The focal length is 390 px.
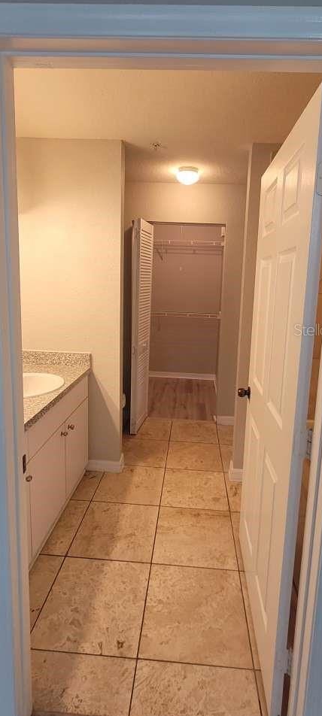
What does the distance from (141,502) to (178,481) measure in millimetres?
359

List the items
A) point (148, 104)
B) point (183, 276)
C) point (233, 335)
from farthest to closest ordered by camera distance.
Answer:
point (183, 276) → point (233, 335) → point (148, 104)

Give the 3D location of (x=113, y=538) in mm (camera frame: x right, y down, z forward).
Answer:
(-259, 982, 2224)

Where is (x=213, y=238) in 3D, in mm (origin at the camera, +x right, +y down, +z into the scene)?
(690, -1588, 5028)

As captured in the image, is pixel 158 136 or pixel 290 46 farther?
pixel 158 136

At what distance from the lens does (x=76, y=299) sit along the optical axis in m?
2.62

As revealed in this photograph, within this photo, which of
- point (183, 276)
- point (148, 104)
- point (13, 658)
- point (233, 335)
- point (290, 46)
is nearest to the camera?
point (290, 46)

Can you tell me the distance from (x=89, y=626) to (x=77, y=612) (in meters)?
0.09

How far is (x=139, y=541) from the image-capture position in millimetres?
2211

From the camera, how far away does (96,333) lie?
2660 mm

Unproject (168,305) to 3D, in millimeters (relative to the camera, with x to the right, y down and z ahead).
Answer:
(111, -730, 5338)

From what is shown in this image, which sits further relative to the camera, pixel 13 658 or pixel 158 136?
pixel 158 136

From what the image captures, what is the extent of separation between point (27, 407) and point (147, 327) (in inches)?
80.2

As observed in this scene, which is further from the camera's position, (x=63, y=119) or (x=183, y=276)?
(x=183, y=276)

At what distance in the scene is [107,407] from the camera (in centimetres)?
279

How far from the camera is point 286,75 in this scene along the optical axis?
144cm

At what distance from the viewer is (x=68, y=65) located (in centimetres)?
90

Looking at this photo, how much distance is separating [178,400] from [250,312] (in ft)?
7.12

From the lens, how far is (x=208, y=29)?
2.46 ft

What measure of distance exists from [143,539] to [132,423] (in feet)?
4.58

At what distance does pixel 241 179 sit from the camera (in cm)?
321

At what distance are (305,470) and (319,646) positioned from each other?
69cm

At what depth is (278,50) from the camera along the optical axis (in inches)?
31.2
